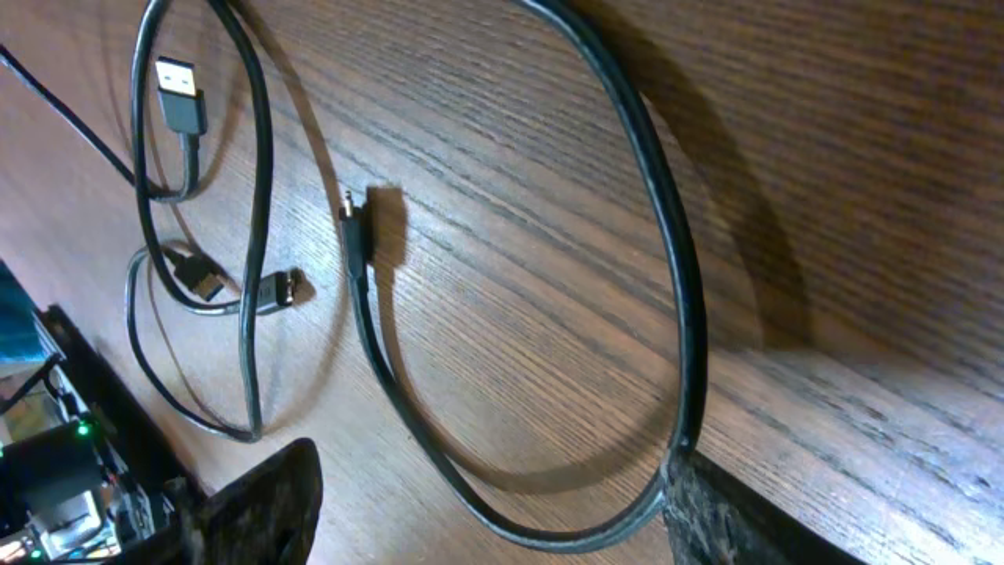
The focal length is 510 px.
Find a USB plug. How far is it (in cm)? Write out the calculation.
Location: (182, 104)
Edge pixels: (177, 61), (185, 133)
Span in pixels = √((185 − 177)² + (133 − 61)²) = 72 px
True span ≈ 3.0 cm
Distance from the camera = focal length × true span / span in pixels = 510 × 3.0 / 72 = 21.2 cm
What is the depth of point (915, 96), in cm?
7.9
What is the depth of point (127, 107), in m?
0.281
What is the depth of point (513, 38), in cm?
12.1
